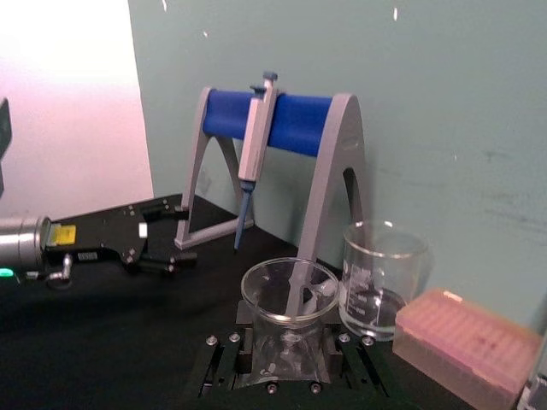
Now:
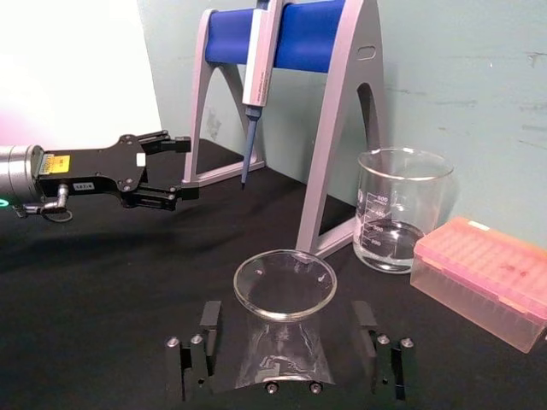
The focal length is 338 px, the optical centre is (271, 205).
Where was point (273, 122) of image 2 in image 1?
[264, 187]
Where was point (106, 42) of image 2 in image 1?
[105, 101]
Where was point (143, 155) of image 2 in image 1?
[144, 225]
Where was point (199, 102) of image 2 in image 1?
[195, 168]
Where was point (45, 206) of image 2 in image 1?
[50, 276]
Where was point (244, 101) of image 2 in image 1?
[240, 174]
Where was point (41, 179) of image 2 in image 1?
[48, 251]
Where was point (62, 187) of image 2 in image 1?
[67, 257]
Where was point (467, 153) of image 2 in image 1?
[440, 229]
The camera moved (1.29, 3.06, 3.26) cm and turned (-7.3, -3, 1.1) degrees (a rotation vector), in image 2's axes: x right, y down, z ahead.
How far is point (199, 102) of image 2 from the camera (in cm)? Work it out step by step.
In image 1: (195, 168)
Lens distortion: small
With the camera's turn undone = (195, 168) rotated by (7.3, 3, -1.1) degrees = (211, 126)
Disparity in y = 126 - 102 = 24 px
Pixels from centre = 126 - 205 = -79 px
Depth = (focal length × move down - pixels from centre × move ahead) / disparity = (338 × 3.06 - (-79) × 3.26) / 24 = (1034.28 - (-257.54)) / 24 = 1291.82 / 24 = 53.8 cm
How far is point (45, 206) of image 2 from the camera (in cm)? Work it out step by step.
In image 1: (50, 276)
Lens distortion: small
With the camera's turn undone = (50, 276) rotated by (7.3, 3, -1.1) degrees = (79, 234)
Disparity in x = 79 - 45 = 34 px
Pixels from centre = 79 - 271 = -192 px
Depth = (focal length × move right - pixels from centre × move ahead) / disparity = (338 × 1.29 - (-192) × 3.26) / 34 = (436.02 - (-625.92)) / 34 = 1061.94 / 34 = 31.2 cm
